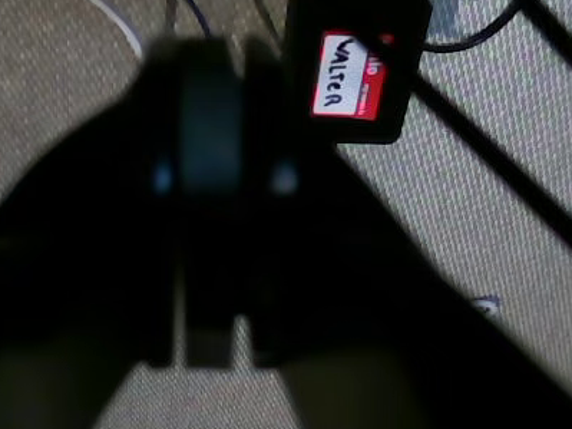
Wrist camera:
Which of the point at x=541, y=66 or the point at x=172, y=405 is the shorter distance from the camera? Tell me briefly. That would be the point at x=541, y=66.
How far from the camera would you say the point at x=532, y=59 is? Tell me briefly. That's 66.5 cm.
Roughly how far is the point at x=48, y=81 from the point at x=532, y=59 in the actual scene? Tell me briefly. 40.2 cm or so.
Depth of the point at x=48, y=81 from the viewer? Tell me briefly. That's 61.3 cm.
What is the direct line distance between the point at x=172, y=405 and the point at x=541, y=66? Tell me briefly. They're about 50.1 cm apart.
